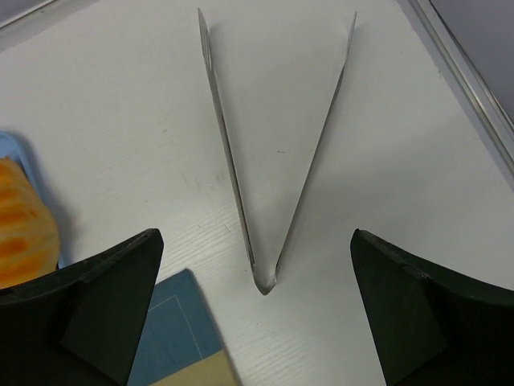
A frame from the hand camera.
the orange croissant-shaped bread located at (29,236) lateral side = Left.
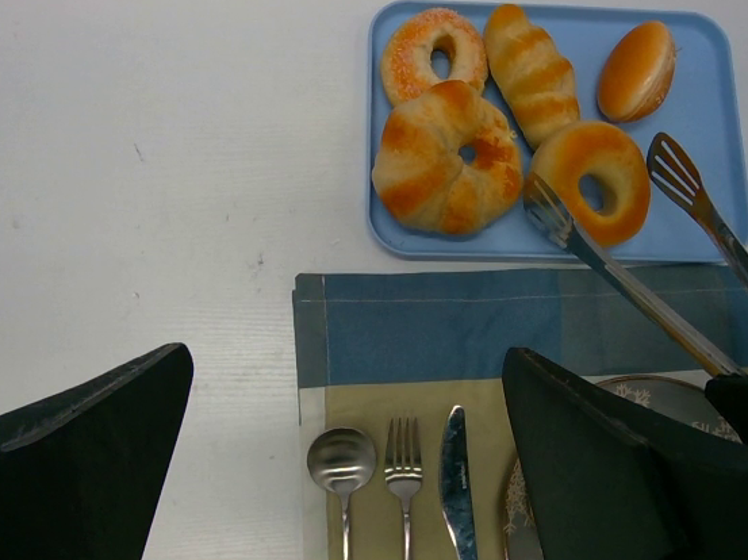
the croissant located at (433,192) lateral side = Right.
